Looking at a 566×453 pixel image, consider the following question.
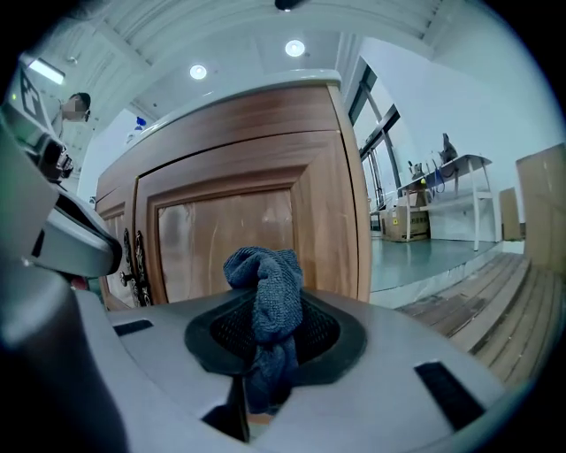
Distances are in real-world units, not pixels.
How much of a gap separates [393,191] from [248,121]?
144.31 inches

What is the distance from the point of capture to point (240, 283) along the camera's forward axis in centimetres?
9.4

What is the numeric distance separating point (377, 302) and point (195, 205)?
67.3 centimetres

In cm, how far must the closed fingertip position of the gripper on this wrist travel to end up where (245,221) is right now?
6.1

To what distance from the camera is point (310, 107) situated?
11.0cm

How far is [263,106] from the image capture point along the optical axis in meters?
0.116

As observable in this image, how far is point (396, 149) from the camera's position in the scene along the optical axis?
220.2 centimetres

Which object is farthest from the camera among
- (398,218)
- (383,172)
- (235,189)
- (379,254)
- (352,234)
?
(383,172)

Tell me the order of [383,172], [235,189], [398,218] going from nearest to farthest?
[235,189] → [398,218] → [383,172]

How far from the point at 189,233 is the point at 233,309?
100 mm

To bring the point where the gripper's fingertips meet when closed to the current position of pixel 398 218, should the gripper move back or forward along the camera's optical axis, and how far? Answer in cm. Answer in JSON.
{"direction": "forward", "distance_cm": 134.3}

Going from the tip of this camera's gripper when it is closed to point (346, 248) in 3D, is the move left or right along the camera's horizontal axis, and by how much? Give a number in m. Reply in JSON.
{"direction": "right", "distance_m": 0.058}

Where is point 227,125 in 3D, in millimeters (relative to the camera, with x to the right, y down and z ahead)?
(-58, -106, 120)

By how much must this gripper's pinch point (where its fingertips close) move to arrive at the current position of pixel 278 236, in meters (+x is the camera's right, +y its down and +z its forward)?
(0.004, -0.041, 0.008)

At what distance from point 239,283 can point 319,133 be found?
0.146 meters

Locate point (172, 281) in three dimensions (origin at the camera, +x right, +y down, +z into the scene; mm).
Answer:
(-132, 71, 128)

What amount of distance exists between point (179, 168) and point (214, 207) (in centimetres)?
7.0

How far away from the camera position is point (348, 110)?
145.96 inches

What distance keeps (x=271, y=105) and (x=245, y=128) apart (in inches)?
1.53

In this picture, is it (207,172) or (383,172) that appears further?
(383,172)

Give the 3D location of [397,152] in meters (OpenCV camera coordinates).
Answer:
(2.579, -1.564, 2.206)

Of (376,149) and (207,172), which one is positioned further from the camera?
(376,149)

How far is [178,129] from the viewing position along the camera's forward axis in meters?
0.130

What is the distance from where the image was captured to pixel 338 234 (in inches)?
3.92

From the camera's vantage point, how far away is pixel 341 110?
0.345 feet

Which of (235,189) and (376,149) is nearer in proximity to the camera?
(235,189)

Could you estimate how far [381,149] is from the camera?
8.908 ft
